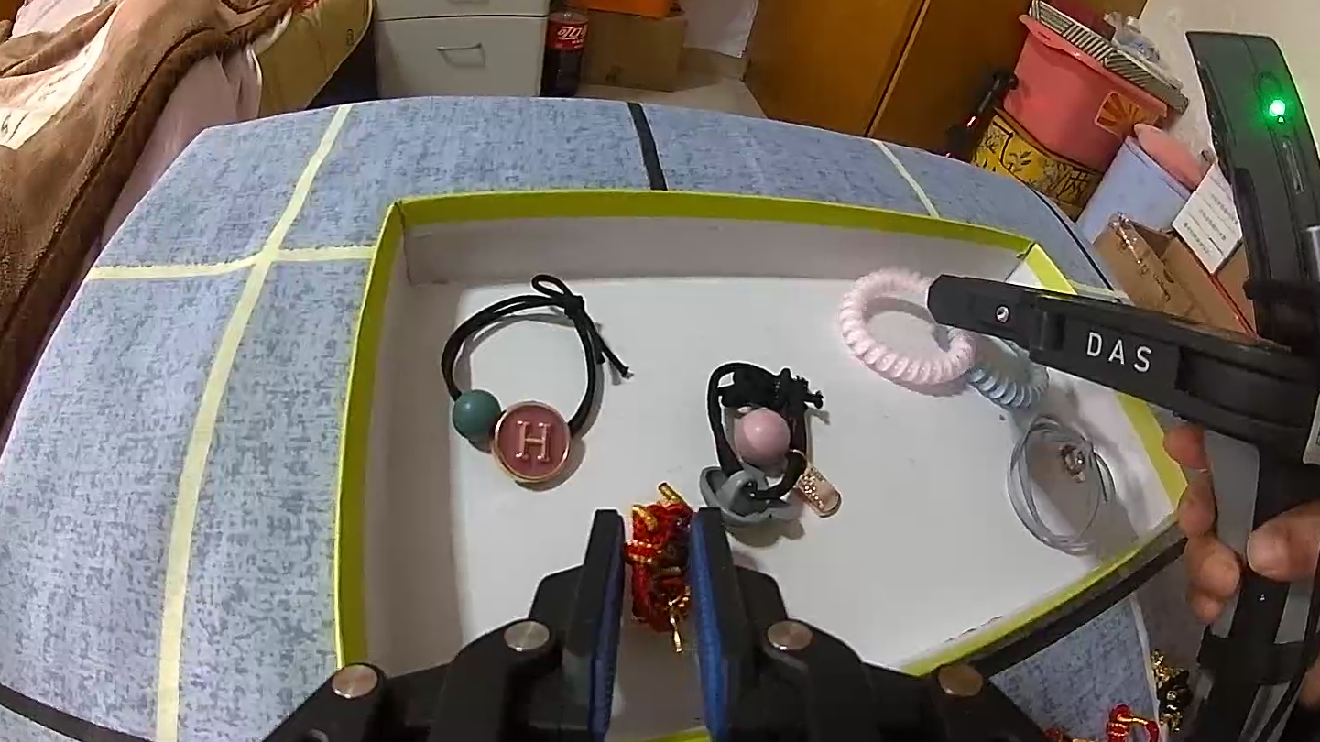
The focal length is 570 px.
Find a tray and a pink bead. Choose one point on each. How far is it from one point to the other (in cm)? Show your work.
Tray: pixel (924, 567), depth ~ 14.3 cm
Pink bead: pixel (761, 435), depth ~ 14.4 cm
Gap across the image ~ 6.4 cm
Depth gap = 14.4 - 14.3 = 0.1 cm
Distance = sqrt(gap across the image**2 + depth gap**2) = sqrt(6.4**2 + 0.1**2) = 6.4 cm
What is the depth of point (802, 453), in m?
0.152
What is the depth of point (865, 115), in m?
0.936
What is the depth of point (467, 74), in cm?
106.0
